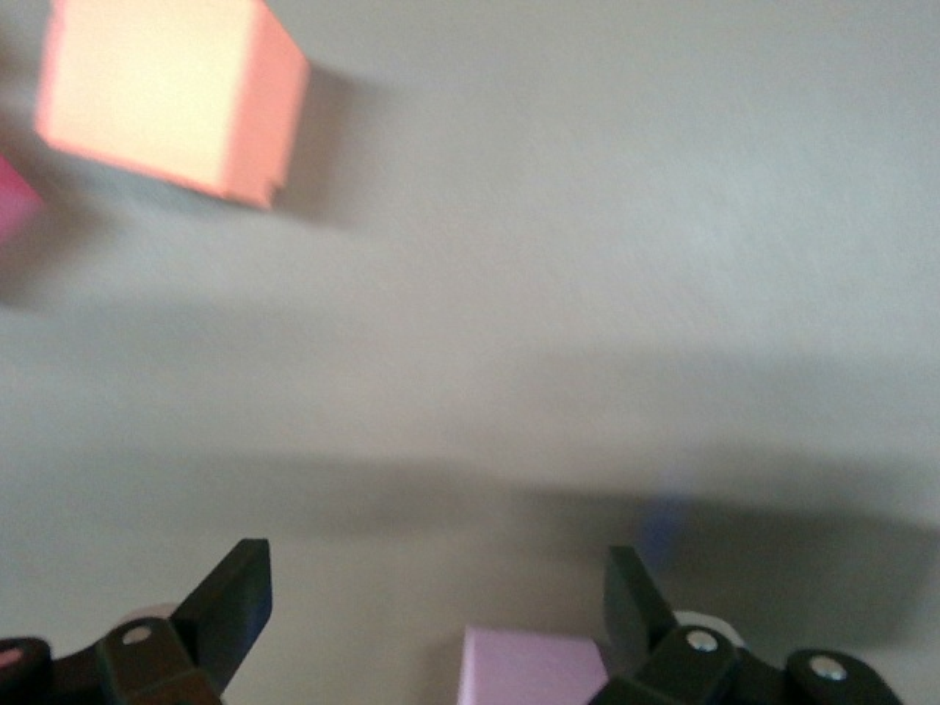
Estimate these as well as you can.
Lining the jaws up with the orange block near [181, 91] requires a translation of 8cm left and 14cm up.
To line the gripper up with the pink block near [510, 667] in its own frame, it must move 8cm down.
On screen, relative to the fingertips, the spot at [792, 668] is lower.
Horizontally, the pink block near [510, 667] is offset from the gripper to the right.
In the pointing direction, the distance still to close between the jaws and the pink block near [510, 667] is 8cm.
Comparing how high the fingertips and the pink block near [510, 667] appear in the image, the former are higher.
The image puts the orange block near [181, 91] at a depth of 18cm.
